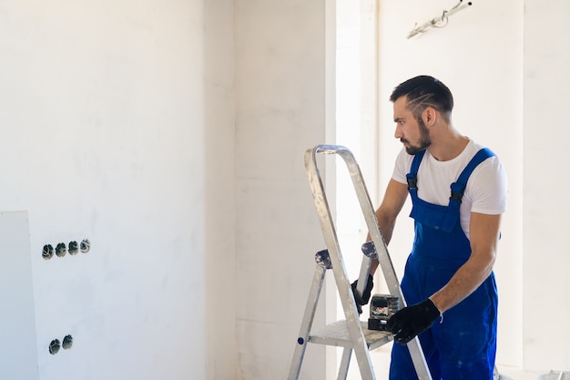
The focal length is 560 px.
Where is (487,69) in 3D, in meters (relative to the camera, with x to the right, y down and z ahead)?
(1.16, -0.69, 3.21)

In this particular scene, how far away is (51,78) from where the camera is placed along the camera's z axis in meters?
1.83

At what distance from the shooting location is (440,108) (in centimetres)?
191

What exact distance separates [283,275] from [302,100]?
91 centimetres

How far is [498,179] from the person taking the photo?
178cm

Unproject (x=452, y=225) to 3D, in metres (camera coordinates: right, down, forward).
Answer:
(0.56, 0.12, 1.86)

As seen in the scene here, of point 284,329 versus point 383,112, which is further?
point 383,112

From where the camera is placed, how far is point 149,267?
2387 millimetres

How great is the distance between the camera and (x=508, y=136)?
10.4 feet

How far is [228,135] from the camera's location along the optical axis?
9.75 ft

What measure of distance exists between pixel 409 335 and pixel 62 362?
1.16 metres

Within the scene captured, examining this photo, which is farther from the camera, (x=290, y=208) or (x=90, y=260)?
(x=290, y=208)

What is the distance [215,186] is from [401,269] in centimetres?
142

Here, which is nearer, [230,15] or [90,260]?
[90,260]

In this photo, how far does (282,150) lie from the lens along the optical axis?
292 centimetres

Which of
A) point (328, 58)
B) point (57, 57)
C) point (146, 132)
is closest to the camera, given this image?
point (57, 57)

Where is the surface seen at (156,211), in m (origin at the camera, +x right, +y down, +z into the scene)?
(-0.55, 0.09, 2.42)

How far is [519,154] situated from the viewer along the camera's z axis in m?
3.14

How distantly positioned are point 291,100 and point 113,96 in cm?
102

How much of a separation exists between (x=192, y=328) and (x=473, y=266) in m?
1.49

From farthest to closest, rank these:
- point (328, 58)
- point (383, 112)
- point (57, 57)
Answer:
point (383, 112), point (328, 58), point (57, 57)

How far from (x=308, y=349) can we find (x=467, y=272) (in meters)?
1.35

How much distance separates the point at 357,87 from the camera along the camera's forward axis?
5.08 meters
